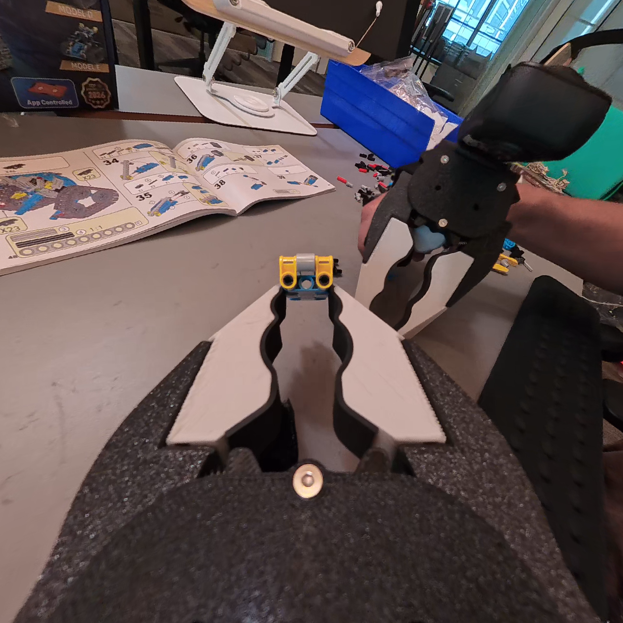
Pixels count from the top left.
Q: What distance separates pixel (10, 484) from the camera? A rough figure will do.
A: 0.12 m
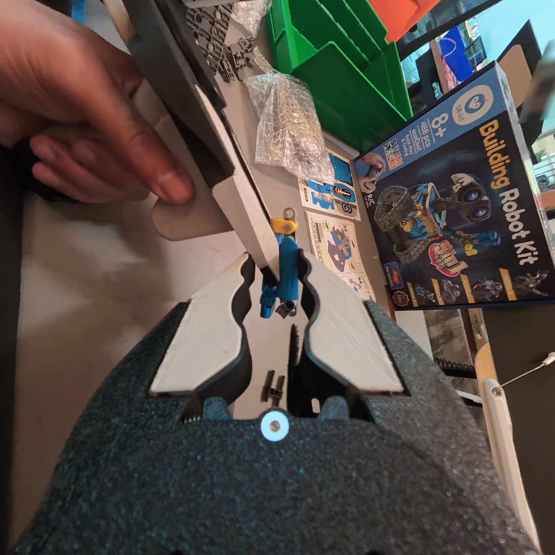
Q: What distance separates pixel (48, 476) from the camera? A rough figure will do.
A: 0.14 m
